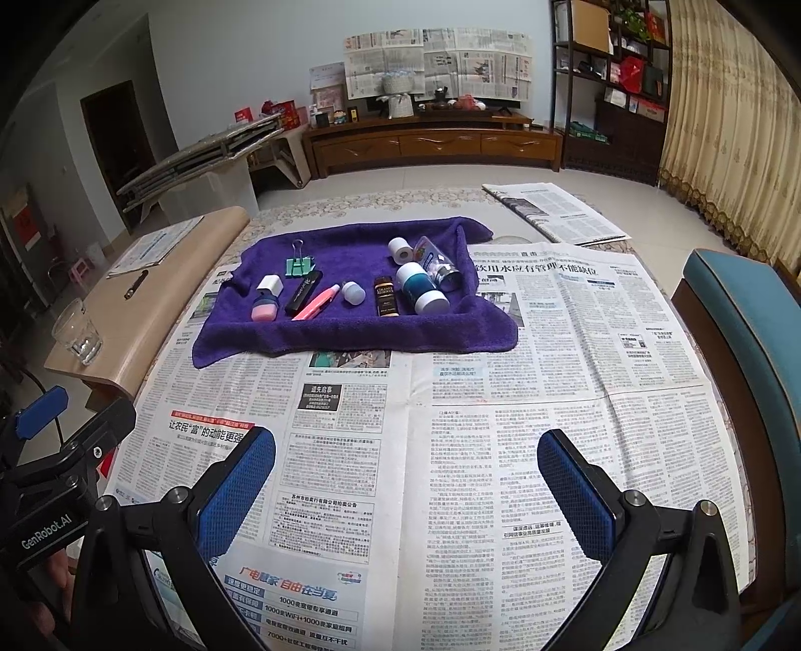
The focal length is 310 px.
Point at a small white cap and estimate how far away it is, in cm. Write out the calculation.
Pixel: (432, 301)
Opposite edges: (415, 304), (448, 300)
Size in pixels = √((448 − 415)² + (304 − 300)²) = 33 px
Physical size ≈ 3.5 cm
Depth = focal length × physical size ÷ size in pixels = 310 × 3.5 ÷ 33 = 32.9 cm
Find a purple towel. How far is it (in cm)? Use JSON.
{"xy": [351, 252], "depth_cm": 45.4}
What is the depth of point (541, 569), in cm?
17.2
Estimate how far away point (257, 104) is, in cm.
175.8
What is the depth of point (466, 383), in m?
0.292
